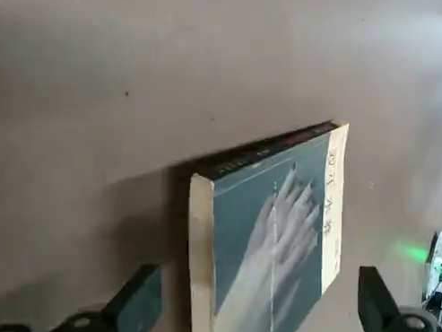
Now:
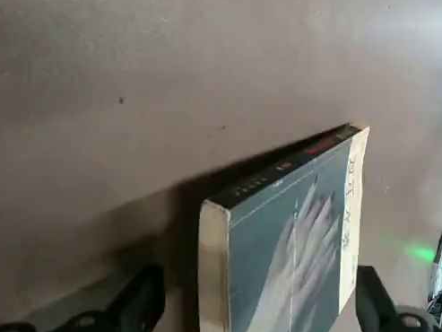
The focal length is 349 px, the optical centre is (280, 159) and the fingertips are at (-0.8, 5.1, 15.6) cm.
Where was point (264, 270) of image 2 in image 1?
[245, 239]
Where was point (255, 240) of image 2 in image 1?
[236, 210]
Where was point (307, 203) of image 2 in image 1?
[286, 185]
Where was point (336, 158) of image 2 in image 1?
[315, 149]
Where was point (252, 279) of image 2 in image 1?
[234, 245]
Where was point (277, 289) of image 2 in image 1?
[258, 258]
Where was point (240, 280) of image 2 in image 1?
[224, 244]
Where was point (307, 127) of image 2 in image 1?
[288, 124]
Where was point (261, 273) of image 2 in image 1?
[242, 240]
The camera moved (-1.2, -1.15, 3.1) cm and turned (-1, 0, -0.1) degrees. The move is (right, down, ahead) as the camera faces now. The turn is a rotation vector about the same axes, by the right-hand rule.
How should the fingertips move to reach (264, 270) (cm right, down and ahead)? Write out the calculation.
Same point in image 1: (245, 239)
Lens distortion: small
Without the rotation = (245, 239) rotated by (1, 0, 0.1) degrees = (245, 233)
Parallax in y = 233 - 270 = -37 px
Pixels from centre = 233 - 159 = 74 px
Depth = (focal length * move down - pixels from centre * move ahead) / parallax = (349 * (-1.15) - 74 * 3.1) / (-37) = (-401.35 - 229.4) / (-37) = -630.75 / (-37) = 17.0 cm
Right of the camera = (x - centre x) * depth / focal length = (264 - 280) * 17.0 / 349 = -0.8 cm
Down from the camera = (y - centre y) * depth / focal length = (270 - 159) * 17.0 / 349 = 5.4 cm
From the fingertips = (right, down, depth) - fingertips = (-0.8, 5.4, 17.0) - (-0.8, 5.1, 15.6) = (0.0, 0.3, 1.4) cm
Would closing now pinch that exact spot? maybe
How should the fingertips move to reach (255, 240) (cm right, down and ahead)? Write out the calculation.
Same point in image 1: (236, 210)
Lens distortion: small
Without the rotation = (236, 210) rotated by (1, 0, 0.1) degrees = (236, 204)
Parallax in y = 204 - 240 = -36 px
Pixels from centre = 204 - 159 = 45 px
Depth = (focal length * move down - pixels from centre * move ahead) / parallax = (349 * (-1.15) - 45 * 3.1) / (-36) = (-401.35 - 139.5) / (-36) = -540.85 / (-36) = 15.0 cm
Right of the camera = (x - centre x) * depth / focal length = (255 - 280) * 15.0 / 349 = -1.1 cm
Down from the camera = (y - centre y) * depth / focal length = (240 - 159) * 15.0 / 349 = 3.5 cm
From the fingertips = (right, down, depth) - fingertips = (-1.1, 3.5, 15.0) - (-0.8, 5.1, 15.6) = (-0.3, -1.6, -0.6) cm
Would closing now pinch that exact spot? maybe
